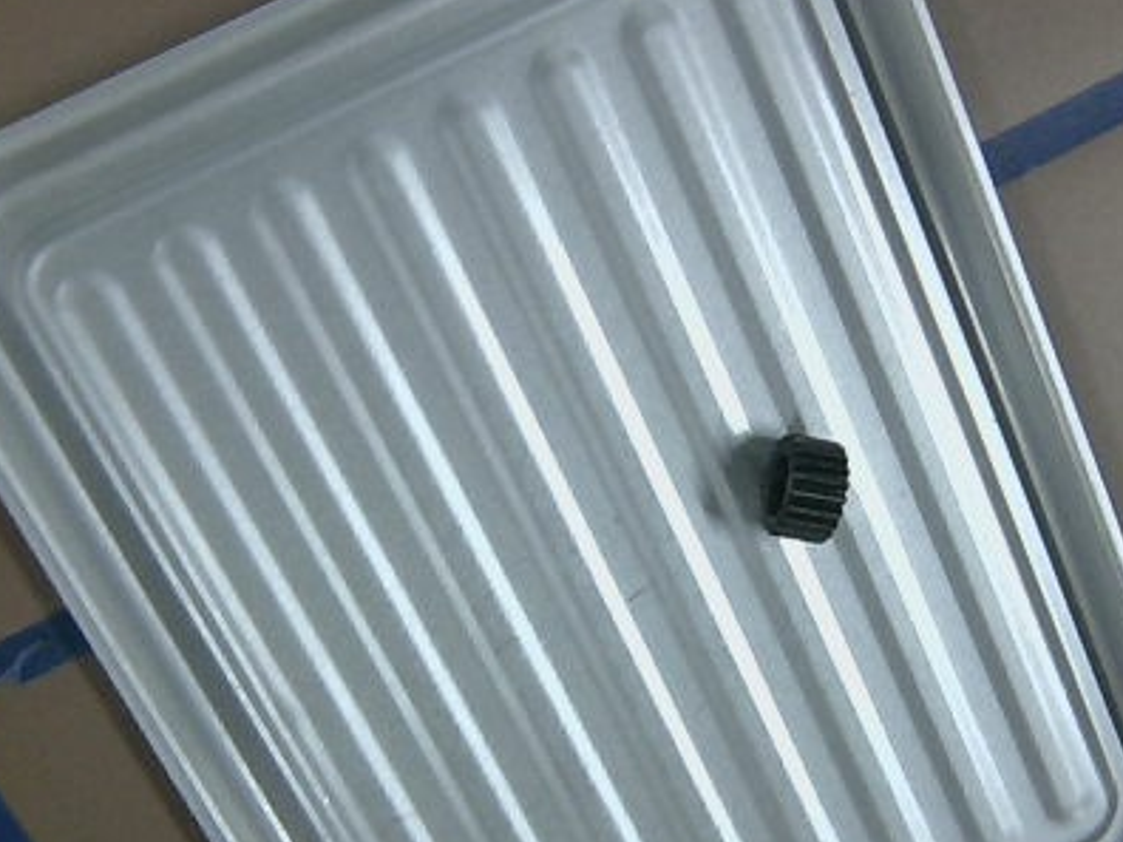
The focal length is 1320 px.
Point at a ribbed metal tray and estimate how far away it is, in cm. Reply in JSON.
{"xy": [372, 341], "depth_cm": 26.6}
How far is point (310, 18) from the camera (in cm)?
24.8
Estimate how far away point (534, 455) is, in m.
0.277
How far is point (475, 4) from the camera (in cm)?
25.6
